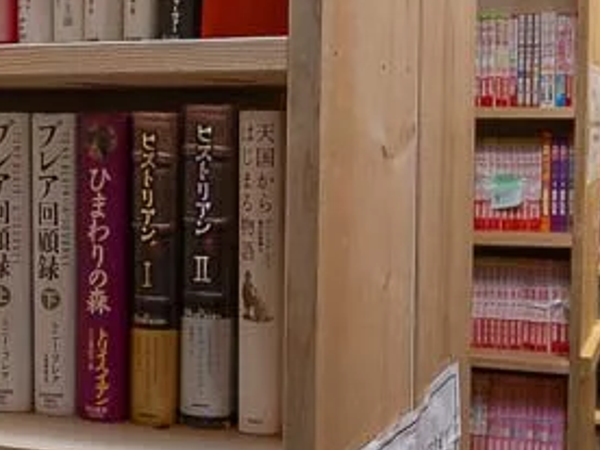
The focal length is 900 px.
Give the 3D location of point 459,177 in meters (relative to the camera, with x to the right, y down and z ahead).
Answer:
(0.19, -0.06, 1.05)

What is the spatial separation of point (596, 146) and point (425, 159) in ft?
3.49

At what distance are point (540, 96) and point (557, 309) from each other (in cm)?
44

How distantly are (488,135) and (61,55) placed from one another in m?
1.37

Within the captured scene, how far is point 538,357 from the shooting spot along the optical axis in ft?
5.95

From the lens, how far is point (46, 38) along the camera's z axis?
0.83 meters

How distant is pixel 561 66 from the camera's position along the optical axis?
176 cm

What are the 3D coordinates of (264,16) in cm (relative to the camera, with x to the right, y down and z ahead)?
(-3, -19, 80)

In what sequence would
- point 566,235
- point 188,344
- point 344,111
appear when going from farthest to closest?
point 566,235, point 188,344, point 344,111

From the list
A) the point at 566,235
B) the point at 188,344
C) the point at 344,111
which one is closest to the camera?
the point at 344,111

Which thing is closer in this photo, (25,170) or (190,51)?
(190,51)

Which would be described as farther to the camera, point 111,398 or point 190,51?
point 111,398

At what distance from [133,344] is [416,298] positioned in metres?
0.28

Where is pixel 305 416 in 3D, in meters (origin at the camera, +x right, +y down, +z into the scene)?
(0.01, 0.14, 0.67)

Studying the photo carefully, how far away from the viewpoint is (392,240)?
82cm

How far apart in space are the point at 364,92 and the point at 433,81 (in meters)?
0.22

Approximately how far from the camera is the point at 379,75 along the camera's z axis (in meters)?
0.75

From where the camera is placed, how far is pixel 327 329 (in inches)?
26.8

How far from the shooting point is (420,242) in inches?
35.7

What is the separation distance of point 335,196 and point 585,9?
1130 millimetres

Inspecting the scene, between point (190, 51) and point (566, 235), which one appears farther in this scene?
point (566, 235)

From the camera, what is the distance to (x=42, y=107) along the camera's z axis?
3.69ft

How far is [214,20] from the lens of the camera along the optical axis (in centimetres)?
76
